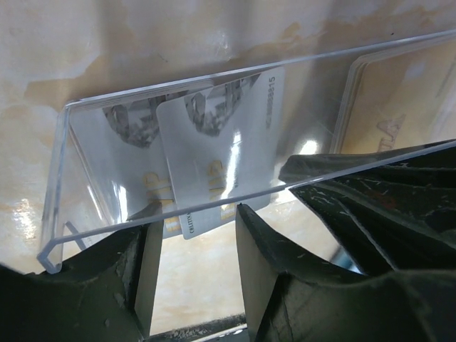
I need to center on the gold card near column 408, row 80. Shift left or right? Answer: right
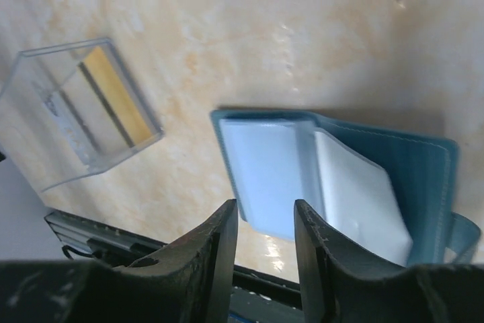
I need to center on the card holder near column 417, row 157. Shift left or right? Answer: right
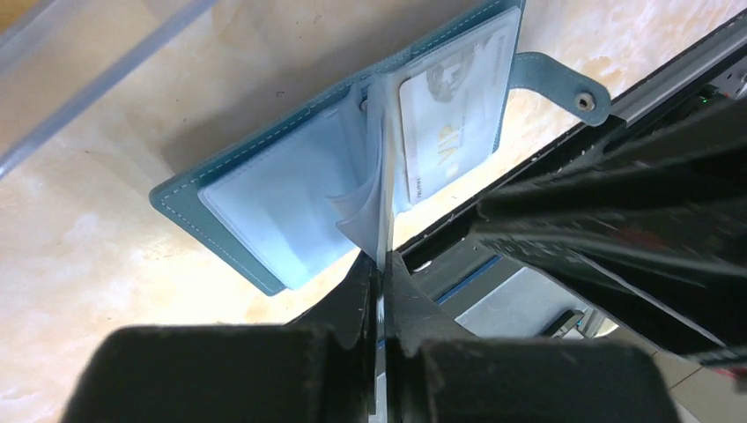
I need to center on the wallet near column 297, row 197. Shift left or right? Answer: left
